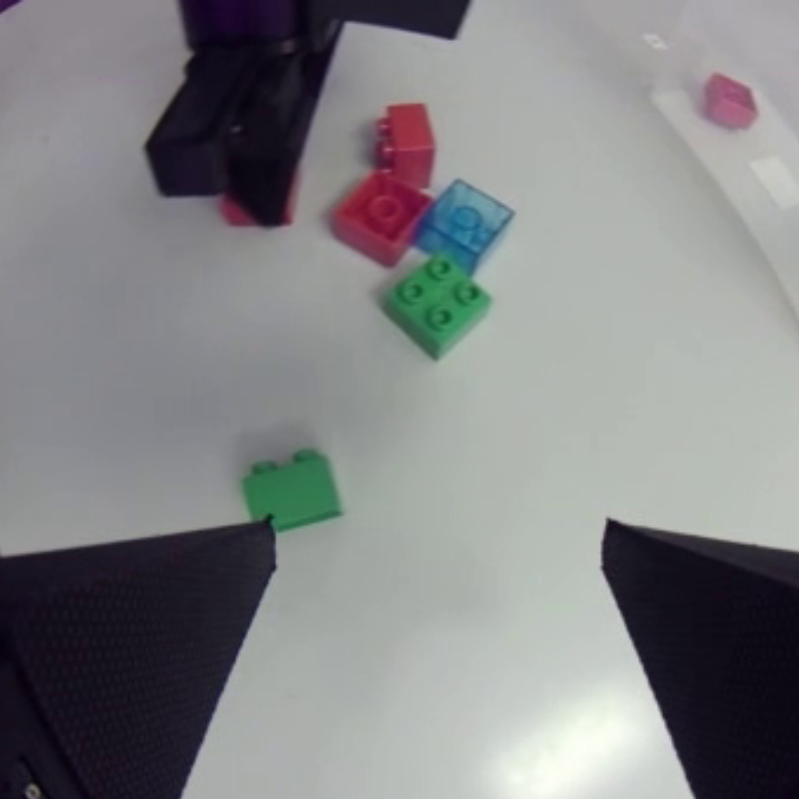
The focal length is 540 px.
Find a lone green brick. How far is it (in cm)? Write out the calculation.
Pixel: (293, 491)
Opposite edges: (281, 461), (299, 527)
Size in pixels = sqrt((299 - 281)**2 + (527 - 461)**2) = 68 px
Physical size ~ 2.3 cm
Distance = focal length * physical size / size in pixels = 540 * 2.3 / 68 = 18.3 cm
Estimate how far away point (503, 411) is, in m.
0.226
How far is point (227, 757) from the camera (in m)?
0.170
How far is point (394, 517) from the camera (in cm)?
20.8
